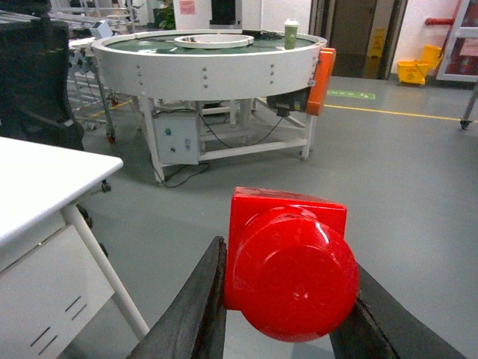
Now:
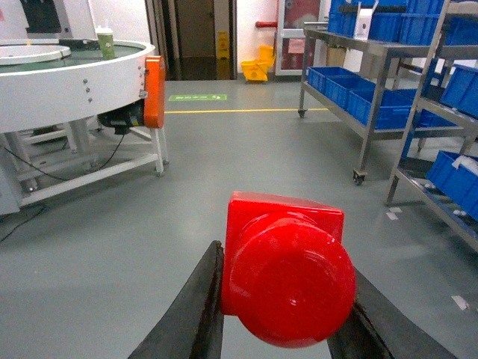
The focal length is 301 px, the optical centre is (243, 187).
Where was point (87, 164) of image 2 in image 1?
[243, 138]
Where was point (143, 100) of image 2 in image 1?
[309, 88]
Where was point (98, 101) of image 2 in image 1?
[276, 84]
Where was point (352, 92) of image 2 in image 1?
out of view
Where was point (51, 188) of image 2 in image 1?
[220, 152]
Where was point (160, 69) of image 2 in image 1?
[331, 61]
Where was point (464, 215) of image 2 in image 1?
out of view
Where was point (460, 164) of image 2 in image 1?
out of view
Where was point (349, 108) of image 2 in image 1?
out of view
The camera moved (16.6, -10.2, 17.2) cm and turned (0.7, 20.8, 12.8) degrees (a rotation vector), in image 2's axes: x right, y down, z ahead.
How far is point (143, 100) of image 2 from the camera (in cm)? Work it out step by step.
Match in image 1: (309, 88)
Lens distortion: small
Corrected for the turn = (309, 88) rotated by (-0.7, -20.8, -12.8) degrees = (176, 92)
Parallax in x = 176 - 143 = 33 px
Pixels from centre = 176 - 243 = -67 px
Depth = (focal length * move right - pixels from centre * move ahead) / parallax = (301 * 16.6 - (-67) * 17.2) / 33 = (4996.6 - (-1152.4)) / 33 = 6149 / 33 = 186.3 cm
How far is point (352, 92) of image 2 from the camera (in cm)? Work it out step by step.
Match in image 1: out of view, so can't triangulate
Depth by eye ~ 221.4 cm
